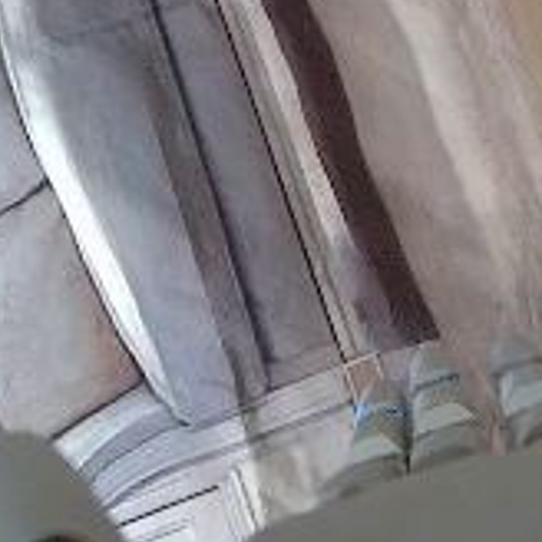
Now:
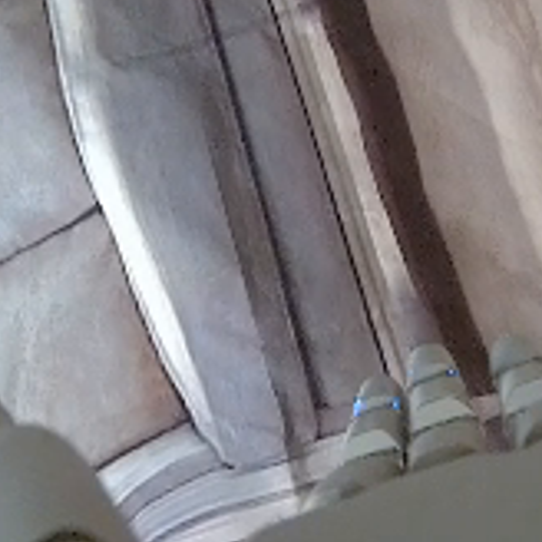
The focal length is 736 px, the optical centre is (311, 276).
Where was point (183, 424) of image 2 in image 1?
[139, 386]
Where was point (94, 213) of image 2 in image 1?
[43, 187]
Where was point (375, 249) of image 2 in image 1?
[316, 209]
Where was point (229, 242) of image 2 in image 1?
[175, 209]
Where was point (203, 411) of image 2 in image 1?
[157, 372]
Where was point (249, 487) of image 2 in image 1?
[204, 442]
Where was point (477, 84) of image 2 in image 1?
[408, 47]
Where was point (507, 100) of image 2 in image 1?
[437, 62]
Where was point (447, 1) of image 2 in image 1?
out of view
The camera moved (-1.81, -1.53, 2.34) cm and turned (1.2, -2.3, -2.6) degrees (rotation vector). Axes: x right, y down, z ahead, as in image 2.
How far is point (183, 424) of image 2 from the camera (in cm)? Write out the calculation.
In image 1: (139, 386)
Lens distortion: small, but non-square pixels can throw off triangulation
Depth ≈ 52.0 cm
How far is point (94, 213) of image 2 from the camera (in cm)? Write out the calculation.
In image 1: (43, 187)
Lens distortion: small, but non-square pixels can throw off triangulation
Depth ≈ 55.9 cm
